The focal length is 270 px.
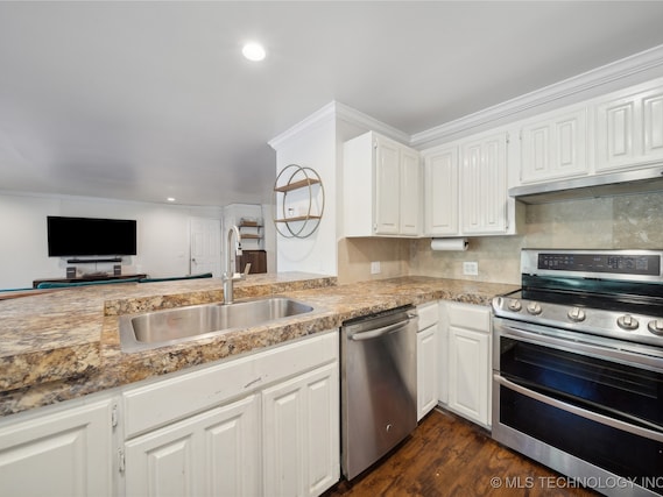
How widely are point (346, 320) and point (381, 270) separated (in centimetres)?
126

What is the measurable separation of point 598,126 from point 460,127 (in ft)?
3.34

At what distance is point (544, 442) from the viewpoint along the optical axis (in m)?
1.47

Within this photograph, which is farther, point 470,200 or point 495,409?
point 470,200

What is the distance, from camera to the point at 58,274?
18.4 ft

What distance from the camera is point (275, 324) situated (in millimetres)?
1136

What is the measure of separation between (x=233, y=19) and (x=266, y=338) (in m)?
1.49

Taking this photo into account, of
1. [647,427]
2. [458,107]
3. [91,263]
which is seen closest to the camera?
[647,427]

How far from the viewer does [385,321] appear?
1519 millimetres

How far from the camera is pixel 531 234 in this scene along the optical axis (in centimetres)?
208

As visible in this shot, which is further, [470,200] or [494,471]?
[470,200]

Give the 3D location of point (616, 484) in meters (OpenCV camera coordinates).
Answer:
(1.31, 1.09, 1.26)

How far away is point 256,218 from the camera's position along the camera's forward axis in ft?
23.9

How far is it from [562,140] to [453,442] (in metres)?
1.99

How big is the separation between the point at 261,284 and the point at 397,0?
1.64 meters

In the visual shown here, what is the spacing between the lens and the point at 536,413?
1.49m

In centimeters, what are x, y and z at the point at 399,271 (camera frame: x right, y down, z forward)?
(68, 23, 274)

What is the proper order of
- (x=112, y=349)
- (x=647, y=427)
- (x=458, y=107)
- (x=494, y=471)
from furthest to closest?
(x=458, y=107) > (x=494, y=471) > (x=647, y=427) > (x=112, y=349)

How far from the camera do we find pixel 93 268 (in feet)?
19.4

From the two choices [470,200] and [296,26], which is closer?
[296,26]

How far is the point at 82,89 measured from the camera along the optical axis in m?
1.87

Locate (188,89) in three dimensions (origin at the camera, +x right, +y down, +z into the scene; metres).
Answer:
(-0.99, -1.11, 1.89)

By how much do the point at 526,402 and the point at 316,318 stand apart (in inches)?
51.3
